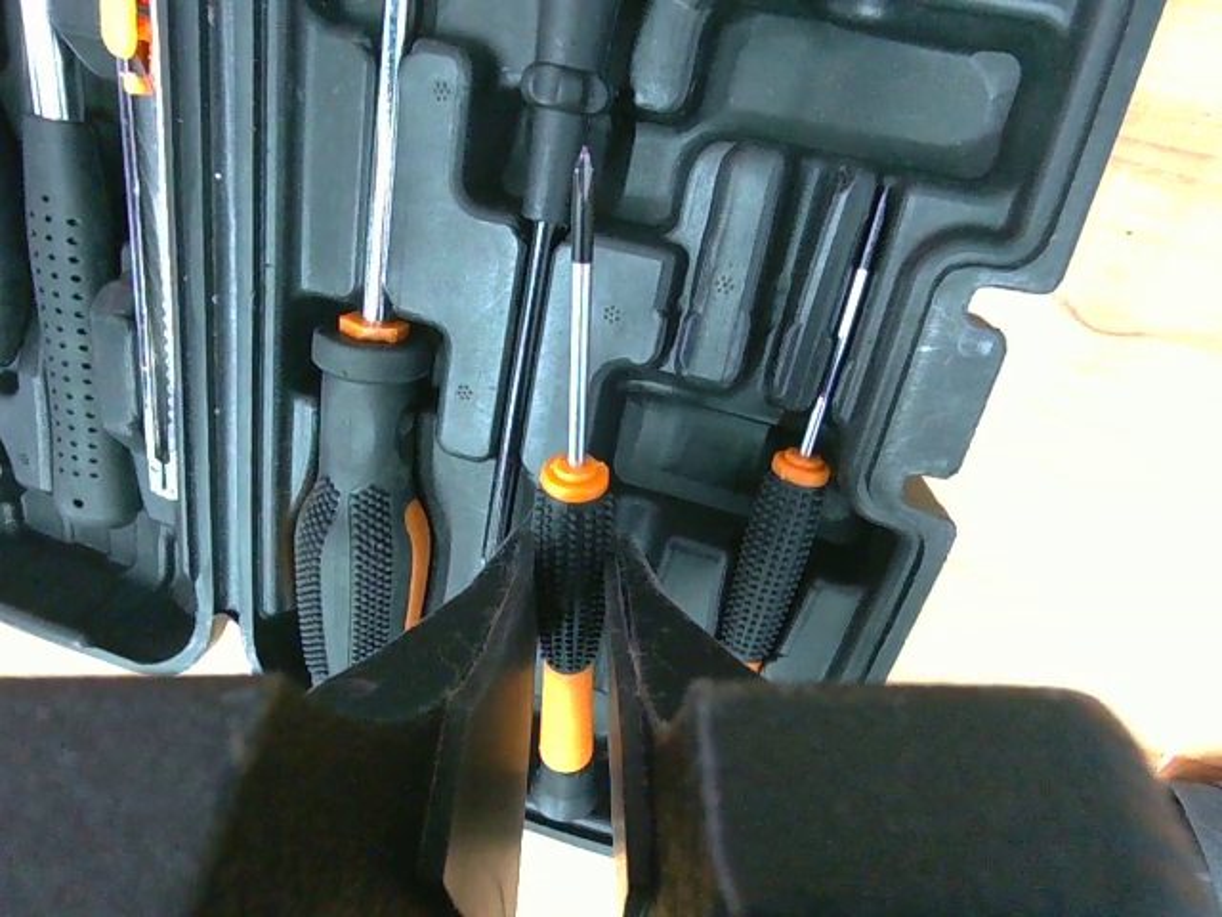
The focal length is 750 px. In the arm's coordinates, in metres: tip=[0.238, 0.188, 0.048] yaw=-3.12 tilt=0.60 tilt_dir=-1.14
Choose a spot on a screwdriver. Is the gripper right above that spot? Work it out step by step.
Screwdriver: at (573, 545)
Where the gripper would land: (585, 534)
Offset right in the image ~ 0.006 m
Offset up in the image ~ 0.011 m
Image right, in the arm's axes = (cos(yaw), sin(yaw)) = (cos(-3.12), sin(-3.12)) = (-1.000, -0.022)
Image up, in the arm's axes = (-sin(yaw), cos(yaw)) = (0.022, -1.000)
Move = offset right * image right + offset up * image up = 0.006 * (-1.000, -0.022) + 0.011 * (0.022, -1.000) = (-0.006, -0.011) m
Target = tip + move = (0.238, 0.188) + (-0.006, -0.011) = (0.232, 0.177) m
Length of the move = sqrt((-0.006)**2 + (-0.011)**2) = 0.013 m
Lined up (within 0.02 m)? 0.013 < 0.02, so yes
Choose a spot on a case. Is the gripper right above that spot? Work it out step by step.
Case: at (944, 392)
Where the gripper would land: (585, 534)
Offset right in the image ~ 0.065 m
Offset up in the image ~ 0.038 m
Image right, in the arm's axes = (cos(yaw), sin(yaw)) = (cos(-3.12), sin(-3.12)) = (-1.000, -0.022)
Image up, in the arm's axes = (-sin(yaw), cos(yaw)) = (0.022, -1.000)
Move = offset right * image right + offset up * image up = 0.065 * (-1.000, -0.022) + 0.038 * (0.022, -1.000) = (-0.064, -0.039) m
Target = tip + move = (0.238, 0.188) + (-0.064, -0.039) = (0.174, 0.149) m
Length of the move = sqrt((-0.064)**2 + (-0.039)**2) = 0.075 m
Lined up (within 0.02 m)? 0.075 >= 0.02, so no
